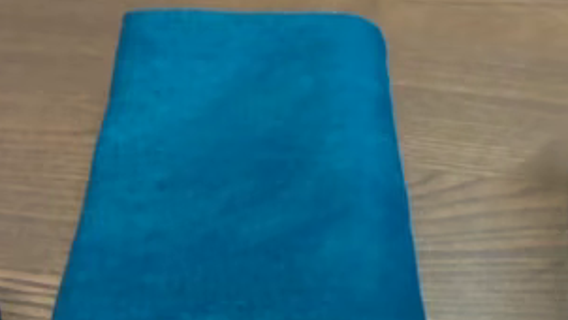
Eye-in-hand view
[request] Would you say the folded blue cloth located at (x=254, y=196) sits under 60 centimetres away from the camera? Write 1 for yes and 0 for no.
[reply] 1
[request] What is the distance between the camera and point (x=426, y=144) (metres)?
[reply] 0.462 metres
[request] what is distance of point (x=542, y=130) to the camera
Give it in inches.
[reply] 18.3 inches
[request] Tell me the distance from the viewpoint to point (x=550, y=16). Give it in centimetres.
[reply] 56.0 centimetres
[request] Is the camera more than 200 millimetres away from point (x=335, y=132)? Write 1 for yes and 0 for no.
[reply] 1
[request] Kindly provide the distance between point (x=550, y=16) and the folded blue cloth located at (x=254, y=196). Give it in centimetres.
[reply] 37.5 centimetres
